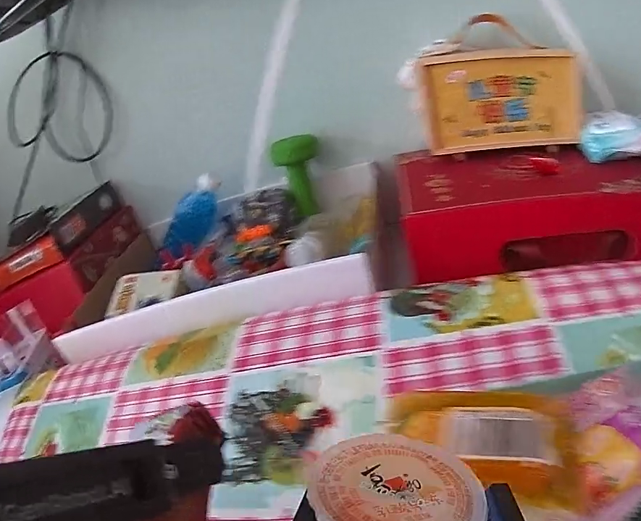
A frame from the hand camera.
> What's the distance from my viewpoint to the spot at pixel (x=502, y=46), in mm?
It's 533 mm away.
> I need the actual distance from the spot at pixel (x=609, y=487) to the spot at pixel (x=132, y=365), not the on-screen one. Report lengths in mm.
It's about 401 mm.
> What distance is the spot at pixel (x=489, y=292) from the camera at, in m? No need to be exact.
About 0.33 m.
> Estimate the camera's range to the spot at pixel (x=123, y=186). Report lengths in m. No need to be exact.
That's 0.74 m.
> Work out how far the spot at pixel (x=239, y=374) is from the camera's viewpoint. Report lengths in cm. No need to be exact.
I'd estimate 34 cm.
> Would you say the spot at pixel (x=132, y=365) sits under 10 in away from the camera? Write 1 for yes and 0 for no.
0
